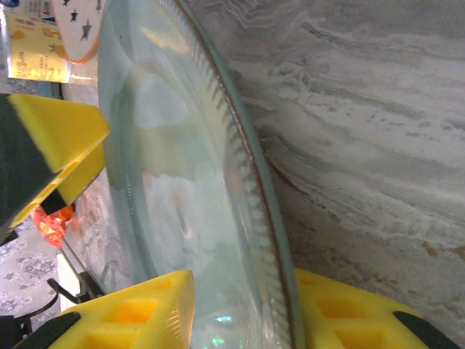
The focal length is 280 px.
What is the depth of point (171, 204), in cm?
18.7
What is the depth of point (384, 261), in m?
0.093
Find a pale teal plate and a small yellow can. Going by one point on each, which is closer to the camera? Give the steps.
Pale teal plate: pixel (196, 206), depth: about 16.3 cm
Small yellow can: pixel (36, 56), depth: about 33.3 cm
Compare the depths: 16.3 < 33.3
Closer to the camera: pale teal plate
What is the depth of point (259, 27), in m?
0.124
